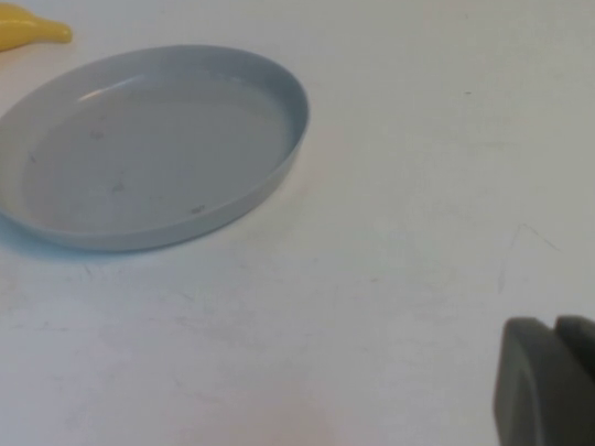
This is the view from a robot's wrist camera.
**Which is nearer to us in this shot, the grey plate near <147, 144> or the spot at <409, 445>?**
The spot at <409, 445>

